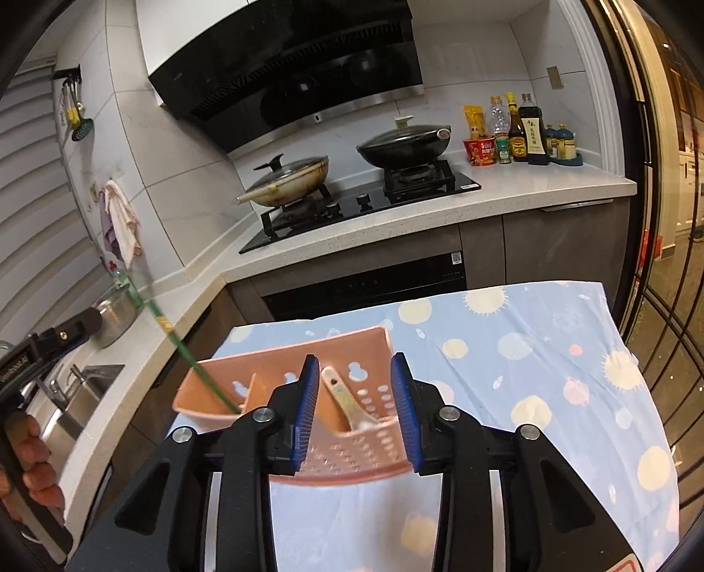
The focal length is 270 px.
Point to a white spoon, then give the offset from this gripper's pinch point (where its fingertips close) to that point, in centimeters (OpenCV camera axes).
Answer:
[345,403], offset (-0.8, 5.3, 8.6)

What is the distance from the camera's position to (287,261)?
2.313 feet

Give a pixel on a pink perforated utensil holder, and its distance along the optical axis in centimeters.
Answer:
(352, 445), 18.4 centimeters

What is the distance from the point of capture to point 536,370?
10.19 inches

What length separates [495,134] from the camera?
0.842m

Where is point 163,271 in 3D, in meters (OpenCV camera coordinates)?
(-0.660, -0.086, 0.780)

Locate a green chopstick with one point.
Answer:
[209,380]

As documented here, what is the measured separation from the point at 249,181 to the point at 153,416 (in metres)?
1.091

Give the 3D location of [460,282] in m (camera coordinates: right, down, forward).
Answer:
(0.293, -0.036, 0.712)

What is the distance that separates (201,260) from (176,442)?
927 mm

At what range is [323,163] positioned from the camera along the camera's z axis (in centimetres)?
84.1

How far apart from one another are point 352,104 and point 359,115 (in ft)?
0.242

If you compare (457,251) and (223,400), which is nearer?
(223,400)

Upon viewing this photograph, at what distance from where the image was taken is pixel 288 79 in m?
0.753

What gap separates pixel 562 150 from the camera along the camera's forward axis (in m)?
0.649

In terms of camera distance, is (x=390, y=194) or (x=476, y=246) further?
(x=390, y=194)

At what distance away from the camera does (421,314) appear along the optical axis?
1.302 ft

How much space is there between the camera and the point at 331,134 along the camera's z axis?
1.011m

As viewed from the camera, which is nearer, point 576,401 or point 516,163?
point 576,401

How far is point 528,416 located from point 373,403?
0.166m
